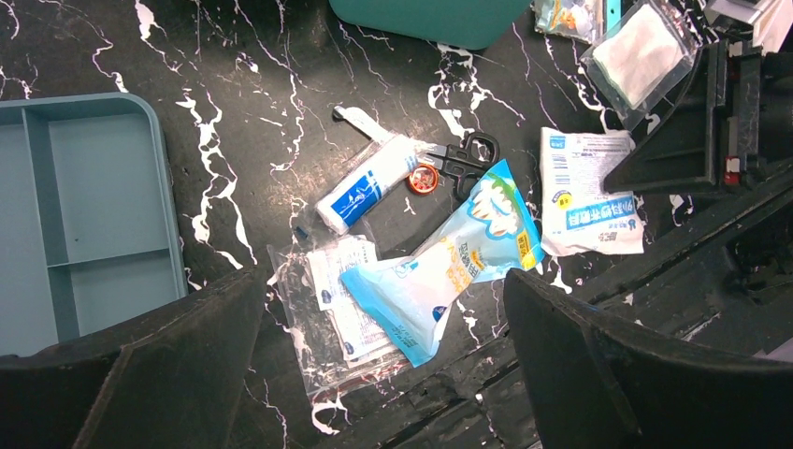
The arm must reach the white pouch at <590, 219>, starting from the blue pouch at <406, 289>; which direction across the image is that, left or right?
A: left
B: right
B
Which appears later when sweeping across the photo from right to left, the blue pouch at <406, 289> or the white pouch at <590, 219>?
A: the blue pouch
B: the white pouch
A
